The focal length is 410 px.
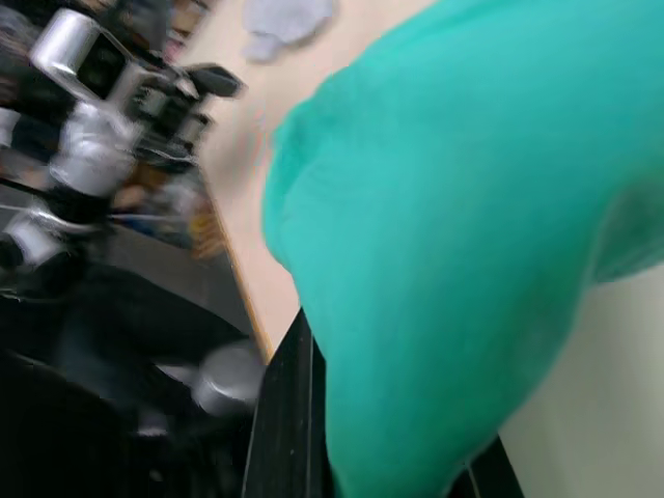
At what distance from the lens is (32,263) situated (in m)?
0.40

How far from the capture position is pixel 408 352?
7.3 centimetres

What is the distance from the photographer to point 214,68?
0.33m

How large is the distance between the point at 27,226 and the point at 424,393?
0.46 m

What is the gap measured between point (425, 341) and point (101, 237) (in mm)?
466

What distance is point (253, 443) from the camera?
0.214 ft

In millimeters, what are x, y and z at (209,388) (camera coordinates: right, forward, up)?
(-156, 515, -181)

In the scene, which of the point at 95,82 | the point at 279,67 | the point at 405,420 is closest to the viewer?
the point at 405,420

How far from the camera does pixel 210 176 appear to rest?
43.8 centimetres

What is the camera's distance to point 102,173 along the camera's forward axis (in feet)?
1.24

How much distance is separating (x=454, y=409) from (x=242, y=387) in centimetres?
46.8

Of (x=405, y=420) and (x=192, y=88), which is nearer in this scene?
(x=405, y=420)

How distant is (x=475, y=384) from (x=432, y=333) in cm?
1.2

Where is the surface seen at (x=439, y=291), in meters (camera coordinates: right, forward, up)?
(0.021, 0.080, -0.009)

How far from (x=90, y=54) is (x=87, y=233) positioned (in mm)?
218

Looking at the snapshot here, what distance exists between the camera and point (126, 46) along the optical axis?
1.004 ft

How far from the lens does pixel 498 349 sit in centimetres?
8.1

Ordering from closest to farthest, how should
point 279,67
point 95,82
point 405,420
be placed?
1. point 405,420
2. point 95,82
3. point 279,67

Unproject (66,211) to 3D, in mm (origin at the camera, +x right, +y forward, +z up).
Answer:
(-264, 402, 34)

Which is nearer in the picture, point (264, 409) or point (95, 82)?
point (264, 409)

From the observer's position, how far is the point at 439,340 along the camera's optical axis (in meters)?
0.08

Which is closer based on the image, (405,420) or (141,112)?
(405,420)
